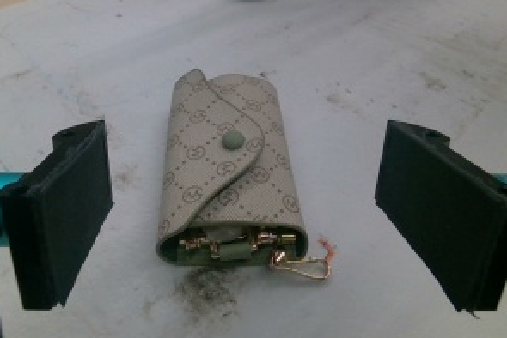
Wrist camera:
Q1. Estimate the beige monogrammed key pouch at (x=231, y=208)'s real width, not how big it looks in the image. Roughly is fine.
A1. About 6 centimetres.

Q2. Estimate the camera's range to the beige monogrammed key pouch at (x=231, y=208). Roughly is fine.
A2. About 15 centimetres.

